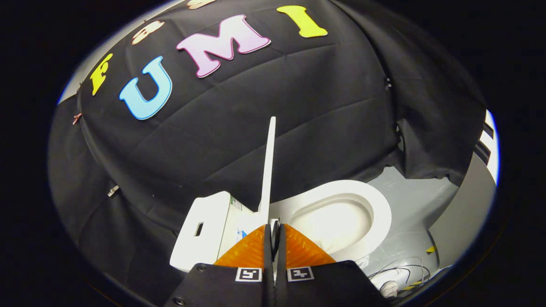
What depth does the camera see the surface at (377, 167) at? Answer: 915 mm
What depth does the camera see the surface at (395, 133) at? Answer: 823 mm
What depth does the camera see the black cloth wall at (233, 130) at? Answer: 677 mm
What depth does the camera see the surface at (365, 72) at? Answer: 617 mm
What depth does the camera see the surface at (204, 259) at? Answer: 284 mm
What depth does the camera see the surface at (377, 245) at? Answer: 267 mm
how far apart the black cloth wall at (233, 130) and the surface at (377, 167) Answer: 966 mm
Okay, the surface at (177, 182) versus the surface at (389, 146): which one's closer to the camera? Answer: The surface at (177, 182)
